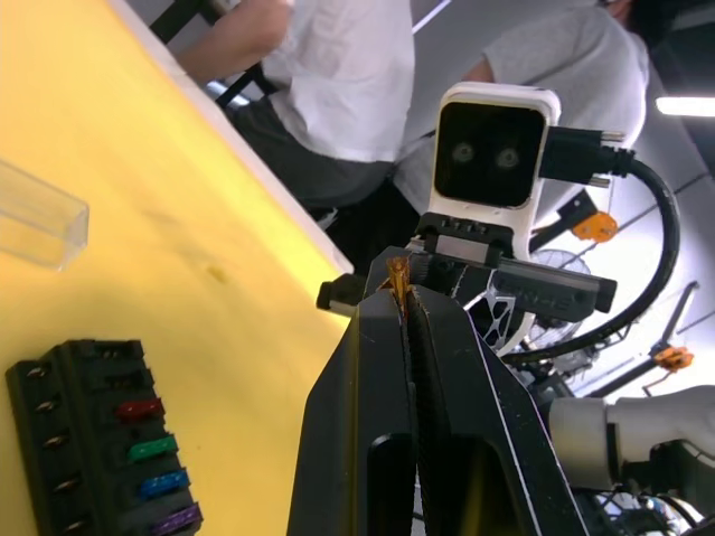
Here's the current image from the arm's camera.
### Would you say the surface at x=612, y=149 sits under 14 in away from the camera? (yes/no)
yes

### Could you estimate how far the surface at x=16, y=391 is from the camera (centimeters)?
Somewhere near 17.4 cm.

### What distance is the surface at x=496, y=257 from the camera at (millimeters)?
The surface at x=496, y=257 sits about 166 mm away.

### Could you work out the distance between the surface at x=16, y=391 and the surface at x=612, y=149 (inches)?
My estimate is 9.7 in.

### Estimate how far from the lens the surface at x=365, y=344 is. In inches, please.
Roughly 2.7 in from the viewpoint.

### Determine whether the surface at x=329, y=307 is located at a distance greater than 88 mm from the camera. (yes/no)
yes

